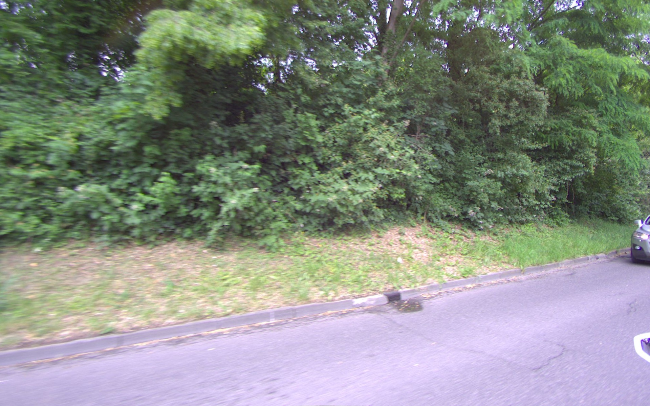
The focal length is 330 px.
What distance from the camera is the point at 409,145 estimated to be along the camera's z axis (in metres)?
9.32

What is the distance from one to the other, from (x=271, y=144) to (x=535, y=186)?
33.7 ft

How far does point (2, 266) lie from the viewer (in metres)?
4.24

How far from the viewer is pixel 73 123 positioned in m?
4.89

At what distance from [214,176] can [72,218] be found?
2.21 meters

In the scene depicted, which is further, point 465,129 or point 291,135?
point 465,129

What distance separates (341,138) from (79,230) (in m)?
5.43

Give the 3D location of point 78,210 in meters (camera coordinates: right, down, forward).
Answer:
(-3.71, 0.07, 4.97)

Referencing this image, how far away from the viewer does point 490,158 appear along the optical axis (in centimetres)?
1142

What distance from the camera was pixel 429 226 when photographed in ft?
30.3

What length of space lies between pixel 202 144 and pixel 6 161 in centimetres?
273

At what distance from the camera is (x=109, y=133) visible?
5030mm

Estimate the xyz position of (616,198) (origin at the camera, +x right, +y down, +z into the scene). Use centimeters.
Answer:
(1855, -41, 2135)

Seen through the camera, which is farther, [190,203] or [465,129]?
[465,129]

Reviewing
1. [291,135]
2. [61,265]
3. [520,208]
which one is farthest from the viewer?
[520,208]

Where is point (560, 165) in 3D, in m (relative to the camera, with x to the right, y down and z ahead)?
(8.85, -1.47, 12.68)

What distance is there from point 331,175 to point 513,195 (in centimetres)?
706

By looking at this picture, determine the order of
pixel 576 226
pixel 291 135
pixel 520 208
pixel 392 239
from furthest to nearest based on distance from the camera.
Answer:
pixel 576 226
pixel 520 208
pixel 392 239
pixel 291 135

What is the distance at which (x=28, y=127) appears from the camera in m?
4.64

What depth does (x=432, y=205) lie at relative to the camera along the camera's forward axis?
9703mm

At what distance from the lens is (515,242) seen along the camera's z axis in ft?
29.7

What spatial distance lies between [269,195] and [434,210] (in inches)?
196

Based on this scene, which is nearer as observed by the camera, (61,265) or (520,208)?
(61,265)
